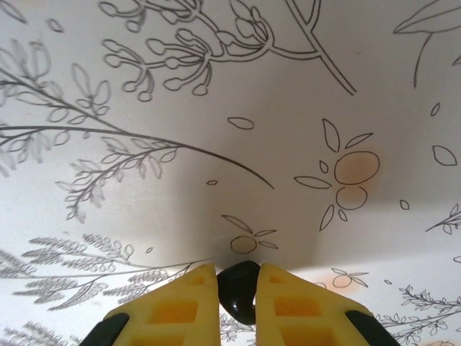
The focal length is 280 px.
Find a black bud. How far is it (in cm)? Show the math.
Location: (240, 283)
Endpoints: (234, 318), (239, 262)
Size in the image = √((239 − 234)² + (318 − 262)²) = 56 px
Real size ≈ 1.9 cm
Depth = focal length × real size ÷ size in the image = 280 × 1.9 ÷ 56 = 9.5 cm
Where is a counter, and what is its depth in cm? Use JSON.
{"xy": [216, 108], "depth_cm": 7.1}
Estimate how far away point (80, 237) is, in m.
0.092
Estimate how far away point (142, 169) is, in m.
0.080
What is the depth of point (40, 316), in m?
0.111
